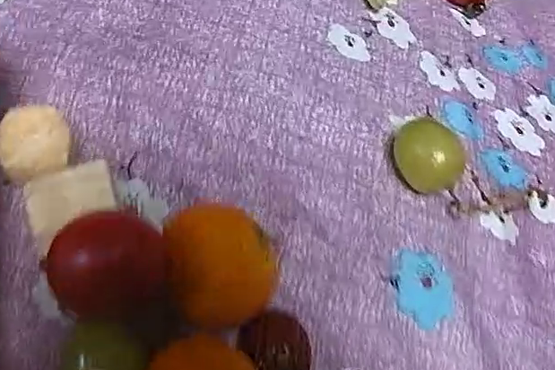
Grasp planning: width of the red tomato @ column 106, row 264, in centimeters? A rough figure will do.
The width across the red tomato @ column 106, row 264 works out to 3 cm.
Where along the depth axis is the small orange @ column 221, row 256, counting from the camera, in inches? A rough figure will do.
From where the picture was taken, the small orange @ column 221, row 256 is about 6 in away.
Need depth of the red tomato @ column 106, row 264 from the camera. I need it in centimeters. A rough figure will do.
The red tomato @ column 106, row 264 lies at roughly 13 cm from the camera.
